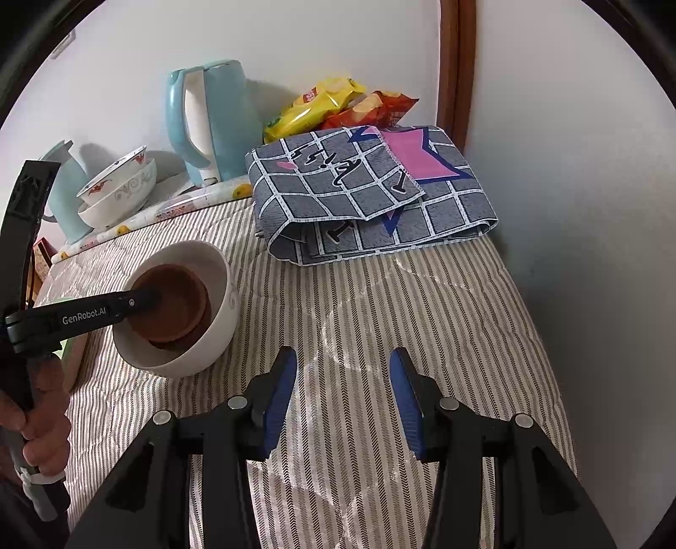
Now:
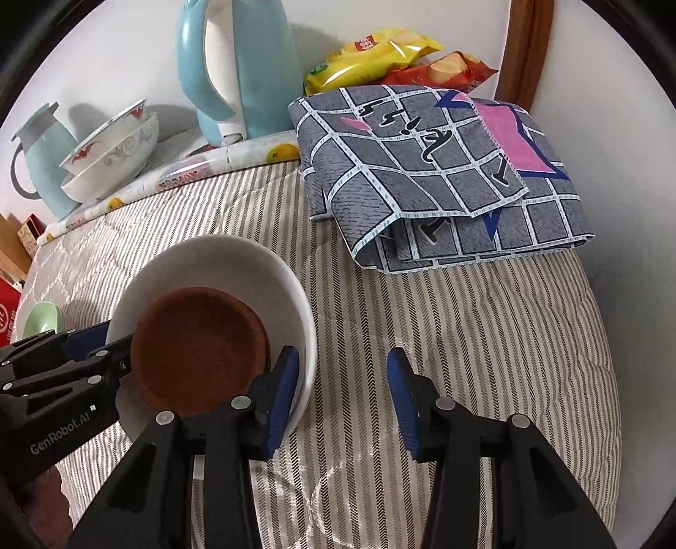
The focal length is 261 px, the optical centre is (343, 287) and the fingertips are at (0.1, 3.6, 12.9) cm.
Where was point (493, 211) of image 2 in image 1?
[391, 214]
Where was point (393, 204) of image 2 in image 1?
[289, 214]
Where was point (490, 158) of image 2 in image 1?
[391, 174]
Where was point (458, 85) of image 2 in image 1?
[371, 120]
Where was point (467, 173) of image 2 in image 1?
[369, 189]
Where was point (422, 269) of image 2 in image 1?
[328, 262]
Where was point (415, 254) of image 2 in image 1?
[321, 250]
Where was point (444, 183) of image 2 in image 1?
[347, 198]
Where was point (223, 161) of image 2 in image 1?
[202, 198]
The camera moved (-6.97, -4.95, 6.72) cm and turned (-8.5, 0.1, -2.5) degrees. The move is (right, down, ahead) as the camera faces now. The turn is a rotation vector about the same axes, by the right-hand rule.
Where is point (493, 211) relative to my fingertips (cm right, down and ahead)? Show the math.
Same point in image 1: (391, 214)
Lens distortion: too large to triangulate
Estimated depth: about 18.8 cm
Right of the camera: about 12.8 cm
Down from the camera: about -6.4 cm
From the fingertips = (right, down, depth) - fingertips = (12.8, -6.4, 18.8) - (0.1, 3.6, 12.9) = (12.7, -10.0, 5.9) cm
If I closed now, would that point be between the fingertips? no
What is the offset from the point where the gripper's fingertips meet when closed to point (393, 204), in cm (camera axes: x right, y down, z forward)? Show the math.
Same point in image 1: (289, 214)
Lens distortion: small
With the camera's turn undone = (289, 214) rotated by (8.5, -0.1, 2.5) degrees = (290, 168)
Disparity in x = 290 - 393 = -103 px
Pixels from centre = 290 - 343 = -53 px
Depth = (focal length * move right - pixels from centre * move ahead) / disparity = (261 * (-6.97) - (-53) * 6.72) / (-103) = (-1819.17 - (-356.16)) / (-103) = -1463.01 / (-103) = 14.2 cm
Right of the camera: about 2.9 cm
Down from the camera: about -4.7 cm
From the fingertips = (right, down, depth) - fingertips = (2.9, -4.7, 14.2) - (0.1, 3.6, 12.9) = (2.8, -8.3, 1.3) cm
If I closed now, would that point be between the fingertips? no
